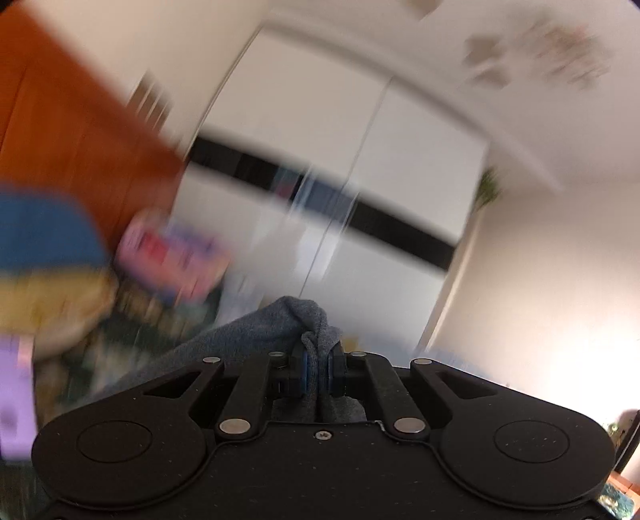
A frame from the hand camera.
**For the surface at (401, 263) and the surface at (171, 115), which is farther from the camera? Return JSON.**
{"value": "surface at (401, 263)"}

**Judge whether the surface at (389, 43) lies more than 80 cm away from the camera. Return JSON.**
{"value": true}

**Quick sanity check: the surface at (370, 305) more than 480 cm out from the camera? Return JSON.**
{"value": false}

